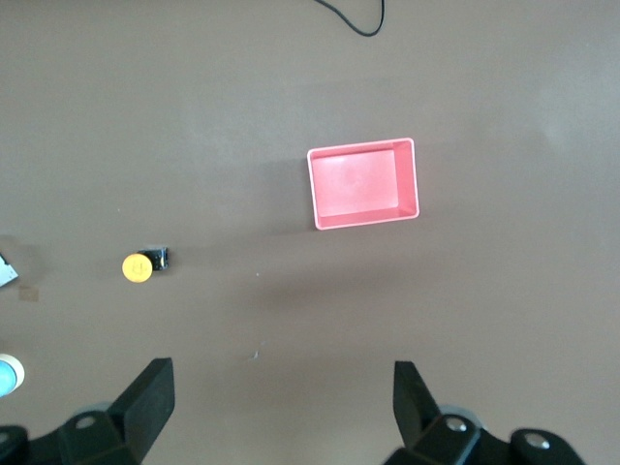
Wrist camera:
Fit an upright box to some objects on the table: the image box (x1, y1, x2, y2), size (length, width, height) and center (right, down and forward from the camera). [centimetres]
pink plastic tray: [308, 139, 418, 230]; [14.7, 11.6, 4.5]; [7.7, -7.1, 55.4] cm

